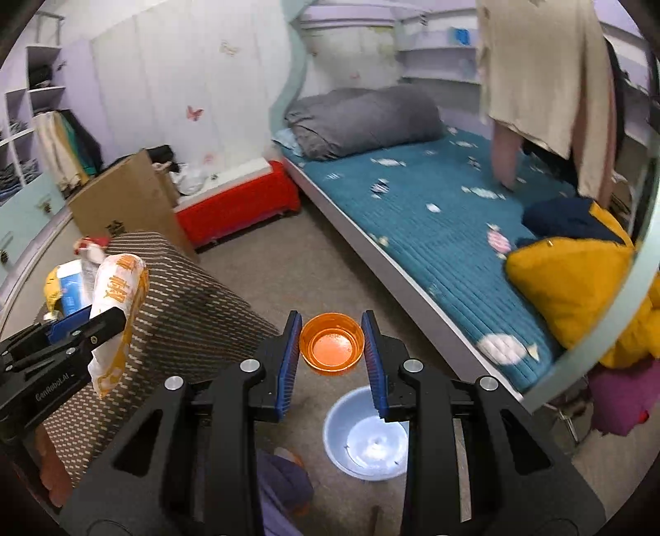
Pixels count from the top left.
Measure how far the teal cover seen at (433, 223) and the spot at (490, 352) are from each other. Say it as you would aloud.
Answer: Forty-three centimetres.
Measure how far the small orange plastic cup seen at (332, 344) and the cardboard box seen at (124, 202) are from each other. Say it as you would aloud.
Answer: One hundred twenty-six centimetres.
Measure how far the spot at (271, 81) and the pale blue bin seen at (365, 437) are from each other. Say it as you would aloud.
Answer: One hundred ninety-nine centimetres.
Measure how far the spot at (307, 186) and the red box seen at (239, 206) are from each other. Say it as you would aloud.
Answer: Forty-nine centimetres.
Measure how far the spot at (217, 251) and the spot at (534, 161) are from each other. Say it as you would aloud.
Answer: Two hundred one centimetres.
